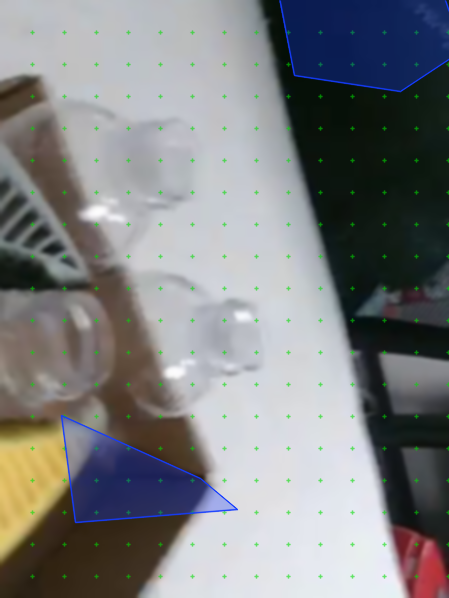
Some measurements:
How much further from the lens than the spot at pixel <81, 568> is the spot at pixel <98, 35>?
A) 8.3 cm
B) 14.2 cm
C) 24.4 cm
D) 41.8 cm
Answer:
A
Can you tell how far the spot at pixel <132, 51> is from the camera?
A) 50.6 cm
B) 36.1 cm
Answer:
B
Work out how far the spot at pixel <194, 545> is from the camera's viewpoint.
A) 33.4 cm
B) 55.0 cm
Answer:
A
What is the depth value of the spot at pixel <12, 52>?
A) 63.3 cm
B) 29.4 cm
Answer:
B
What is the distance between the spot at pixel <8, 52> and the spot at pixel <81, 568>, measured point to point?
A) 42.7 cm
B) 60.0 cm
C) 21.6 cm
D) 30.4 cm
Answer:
C
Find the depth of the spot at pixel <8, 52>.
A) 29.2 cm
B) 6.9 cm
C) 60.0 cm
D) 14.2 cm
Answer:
A
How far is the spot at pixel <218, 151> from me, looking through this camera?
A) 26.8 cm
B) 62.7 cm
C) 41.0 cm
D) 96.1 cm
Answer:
C
